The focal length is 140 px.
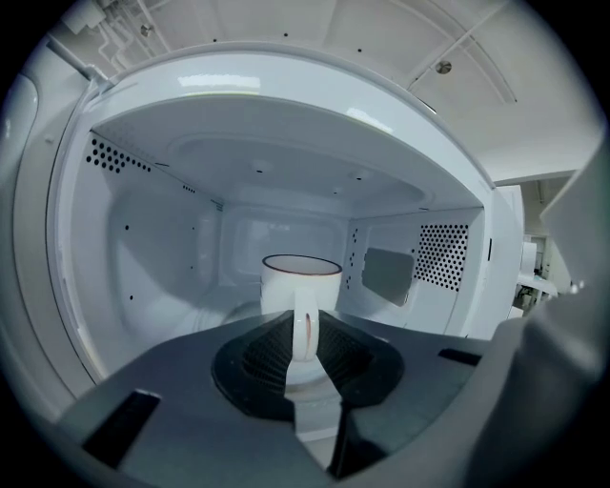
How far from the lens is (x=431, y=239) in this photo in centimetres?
13.4

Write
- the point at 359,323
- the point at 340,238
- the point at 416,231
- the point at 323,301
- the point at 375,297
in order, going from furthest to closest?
the point at 340,238 → the point at 375,297 → the point at 416,231 → the point at 323,301 → the point at 359,323

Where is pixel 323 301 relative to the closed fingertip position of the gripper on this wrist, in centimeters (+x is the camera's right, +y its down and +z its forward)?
(0.8, -0.5, 0.1)

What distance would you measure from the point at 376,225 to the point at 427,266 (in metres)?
0.119

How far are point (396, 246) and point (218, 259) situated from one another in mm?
329

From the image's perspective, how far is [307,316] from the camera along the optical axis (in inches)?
3.65

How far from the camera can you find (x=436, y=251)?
126mm

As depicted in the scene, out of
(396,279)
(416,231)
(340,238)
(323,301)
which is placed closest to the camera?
(323,301)

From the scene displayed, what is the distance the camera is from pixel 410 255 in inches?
6.37

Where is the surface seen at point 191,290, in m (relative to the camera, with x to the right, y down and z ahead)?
(-0.176, 0.075, 0.184)

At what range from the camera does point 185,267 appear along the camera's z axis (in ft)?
0.569

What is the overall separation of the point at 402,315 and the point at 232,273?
1.039 feet

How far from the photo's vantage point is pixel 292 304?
105mm

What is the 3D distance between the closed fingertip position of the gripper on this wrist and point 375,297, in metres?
0.166

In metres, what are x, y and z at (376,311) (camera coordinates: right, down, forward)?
(0.122, 0.116, 0.212)

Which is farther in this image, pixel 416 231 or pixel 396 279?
pixel 396 279

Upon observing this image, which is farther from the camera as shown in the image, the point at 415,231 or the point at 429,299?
the point at 415,231

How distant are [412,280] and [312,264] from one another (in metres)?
0.131

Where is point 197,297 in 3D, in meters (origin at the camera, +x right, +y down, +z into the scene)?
(-0.173, 0.091, 0.194)

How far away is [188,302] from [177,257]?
0.069 metres

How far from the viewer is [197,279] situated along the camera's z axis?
0.205 metres

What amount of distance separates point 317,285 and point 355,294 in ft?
0.678

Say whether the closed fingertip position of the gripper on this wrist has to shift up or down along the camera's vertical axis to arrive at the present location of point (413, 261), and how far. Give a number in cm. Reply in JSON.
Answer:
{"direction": "up", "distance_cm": 2.8}

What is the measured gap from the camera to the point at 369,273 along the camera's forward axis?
0.247 meters

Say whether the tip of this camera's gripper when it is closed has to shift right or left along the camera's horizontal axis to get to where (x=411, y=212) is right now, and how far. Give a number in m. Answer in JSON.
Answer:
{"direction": "right", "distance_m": 0.134}

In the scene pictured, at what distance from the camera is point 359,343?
2.48 inches

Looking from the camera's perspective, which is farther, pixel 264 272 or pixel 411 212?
pixel 411 212
